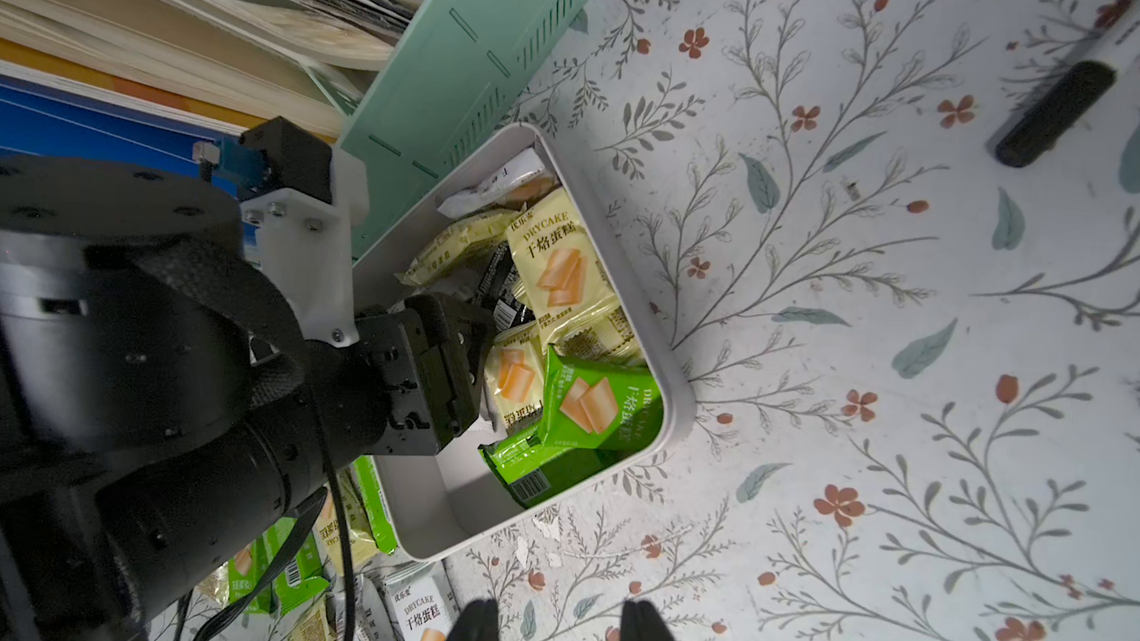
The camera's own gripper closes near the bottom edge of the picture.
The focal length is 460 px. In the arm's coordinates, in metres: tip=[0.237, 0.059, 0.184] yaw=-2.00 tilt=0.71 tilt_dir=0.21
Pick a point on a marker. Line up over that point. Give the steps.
Marker: at (1054, 112)
Where the gripper would land: (712, 491)
Offset right in the picture ≈ 0.143 m
Offset up in the picture ≈ 0.158 m
Picture right, in the arm's axes = (cos(yaw), sin(yaw)) = (cos(-2.00), sin(-2.00)) = (-0.416, -0.909)
Picture up, in the arm's axes = (-sin(yaw), cos(yaw)) = (0.909, -0.416)
Move = offset right * picture right + offset up * picture up = 0.143 * (-0.416, -0.909) + 0.158 * (0.909, -0.416) = (0.084, -0.196) m
Goal = tip + move = (0.237, 0.059) + (0.084, -0.196) = (0.321, -0.137) m
Distance to move = sqrt(0.084^2 + (-0.196)^2) = 0.213 m
Lined up to begin with (within 0.02 m)? 0.213 >= 0.02, so no
